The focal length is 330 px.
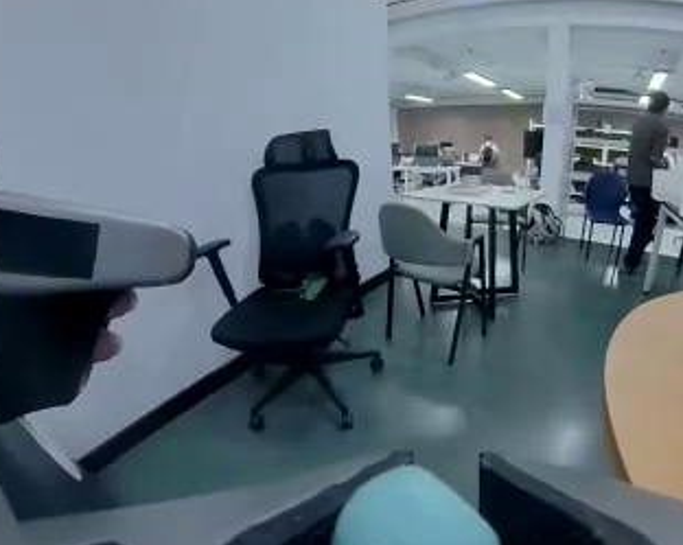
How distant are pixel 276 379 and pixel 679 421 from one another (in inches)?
63.65

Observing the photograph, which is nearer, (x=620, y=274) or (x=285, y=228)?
(x=285, y=228)

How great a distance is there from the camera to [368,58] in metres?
2.001

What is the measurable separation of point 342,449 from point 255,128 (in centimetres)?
145.9

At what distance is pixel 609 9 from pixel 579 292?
9.707 feet

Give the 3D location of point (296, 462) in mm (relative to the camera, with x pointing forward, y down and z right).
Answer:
(1168, 695, -199)

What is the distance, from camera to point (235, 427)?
4.533 feet

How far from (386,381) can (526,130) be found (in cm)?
523.3

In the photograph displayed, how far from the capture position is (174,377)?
4.889ft

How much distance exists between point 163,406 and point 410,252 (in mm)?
1305

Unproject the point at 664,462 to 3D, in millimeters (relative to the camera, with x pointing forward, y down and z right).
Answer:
(203, 206, 320)

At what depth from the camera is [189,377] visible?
60.86 inches

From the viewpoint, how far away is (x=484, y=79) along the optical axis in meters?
4.635

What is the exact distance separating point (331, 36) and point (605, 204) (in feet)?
9.024

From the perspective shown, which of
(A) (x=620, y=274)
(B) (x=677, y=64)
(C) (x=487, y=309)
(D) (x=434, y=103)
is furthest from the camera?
(D) (x=434, y=103)

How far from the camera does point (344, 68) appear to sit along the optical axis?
1.885 metres

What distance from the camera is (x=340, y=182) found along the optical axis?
1.516 meters

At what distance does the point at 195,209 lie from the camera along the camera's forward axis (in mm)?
1470

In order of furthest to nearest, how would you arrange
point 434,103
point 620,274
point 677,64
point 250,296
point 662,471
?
point 434,103 > point 677,64 > point 620,274 > point 250,296 > point 662,471

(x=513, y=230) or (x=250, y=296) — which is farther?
(x=513, y=230)

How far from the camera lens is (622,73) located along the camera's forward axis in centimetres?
357.6

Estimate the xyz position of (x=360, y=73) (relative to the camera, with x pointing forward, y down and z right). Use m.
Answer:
(1.981, -1.259, 0.055)

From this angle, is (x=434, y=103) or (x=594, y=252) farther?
(x=434, y=103)
